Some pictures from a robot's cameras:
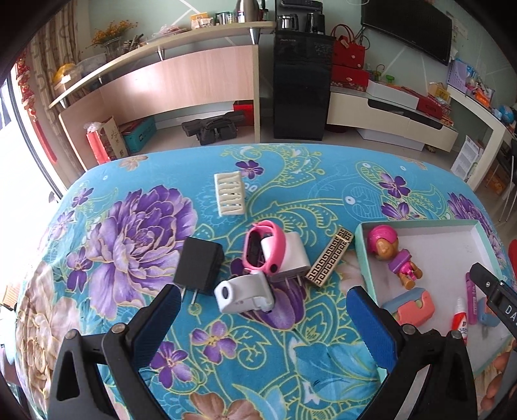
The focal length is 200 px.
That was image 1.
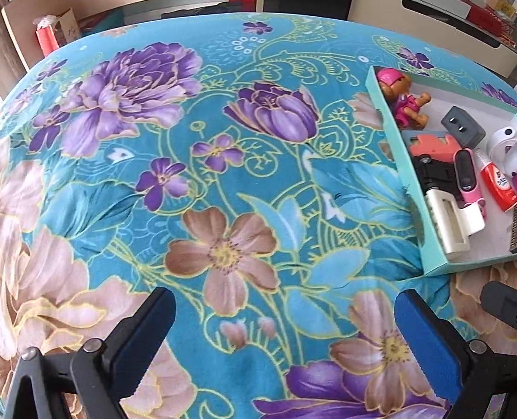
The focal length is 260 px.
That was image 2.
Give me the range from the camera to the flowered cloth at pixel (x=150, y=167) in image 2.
Roughly 0.206 meters from the viewpoint.
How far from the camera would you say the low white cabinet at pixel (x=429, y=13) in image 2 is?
Around 0.885 meters.
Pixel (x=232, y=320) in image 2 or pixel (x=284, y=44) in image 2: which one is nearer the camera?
Pixel (x=232, y=320) in image 2 is nearer.
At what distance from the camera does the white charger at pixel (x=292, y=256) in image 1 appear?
0.192 meters from the camera.
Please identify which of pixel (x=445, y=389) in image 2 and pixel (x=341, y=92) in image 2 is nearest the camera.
Pretty sure it's pixel (x=445, y=389) in image 2.
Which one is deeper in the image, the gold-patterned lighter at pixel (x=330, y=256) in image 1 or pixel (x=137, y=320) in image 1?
That's the gold-patterned lighter at pixel (x=330, y=256) in image 1.
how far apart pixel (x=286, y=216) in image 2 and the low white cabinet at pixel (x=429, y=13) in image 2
~1.529 meters
